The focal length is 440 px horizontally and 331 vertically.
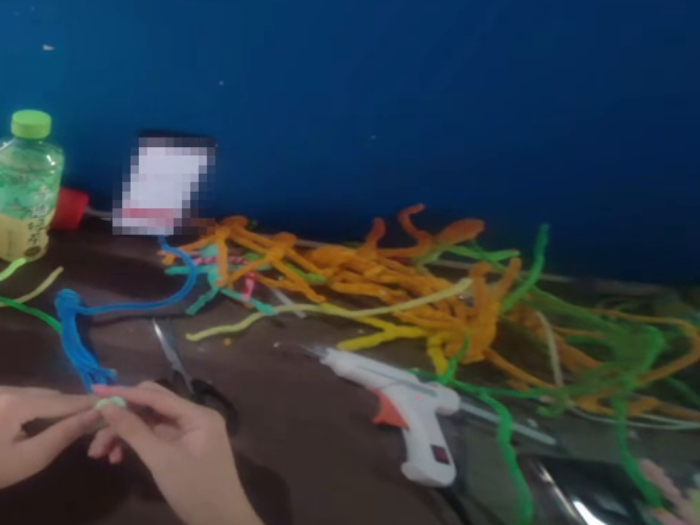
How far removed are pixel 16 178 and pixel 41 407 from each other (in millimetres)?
226

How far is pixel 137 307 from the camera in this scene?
40.4 centimetres

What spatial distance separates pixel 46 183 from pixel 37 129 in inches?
2.44

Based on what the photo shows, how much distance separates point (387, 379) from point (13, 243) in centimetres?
36.3

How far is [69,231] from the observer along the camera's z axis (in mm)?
445

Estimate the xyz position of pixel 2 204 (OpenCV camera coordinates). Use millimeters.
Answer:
(-253, -62, 304)

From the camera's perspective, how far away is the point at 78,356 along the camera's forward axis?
1.086ft

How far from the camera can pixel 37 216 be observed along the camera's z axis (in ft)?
1.091

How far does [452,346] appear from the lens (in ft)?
1.900

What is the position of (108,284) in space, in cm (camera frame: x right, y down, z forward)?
(-20.7, 3.7, 42.8)

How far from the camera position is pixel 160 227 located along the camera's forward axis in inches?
19.62

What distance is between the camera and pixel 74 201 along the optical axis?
42.1cm

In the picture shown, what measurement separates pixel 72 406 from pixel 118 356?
11.8 cm

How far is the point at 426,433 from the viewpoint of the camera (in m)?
0.464

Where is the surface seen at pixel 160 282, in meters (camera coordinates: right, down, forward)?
(-0.166, 0.033, 0.468)

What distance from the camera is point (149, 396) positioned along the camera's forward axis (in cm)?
28.4
